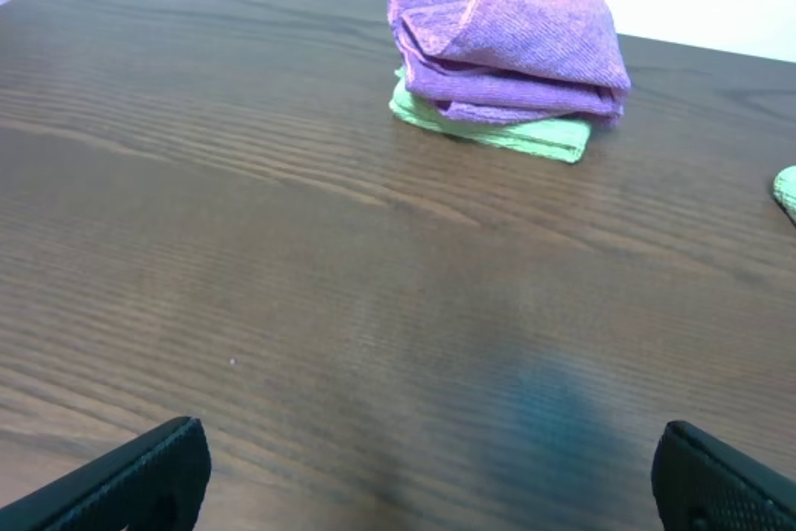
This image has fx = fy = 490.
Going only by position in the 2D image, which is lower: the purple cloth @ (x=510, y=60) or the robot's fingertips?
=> the robot's fingertips
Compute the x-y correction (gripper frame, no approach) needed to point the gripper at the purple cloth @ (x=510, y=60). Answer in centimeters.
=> right 5.3; up 5.6
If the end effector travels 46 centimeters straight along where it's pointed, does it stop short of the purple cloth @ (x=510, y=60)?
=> no
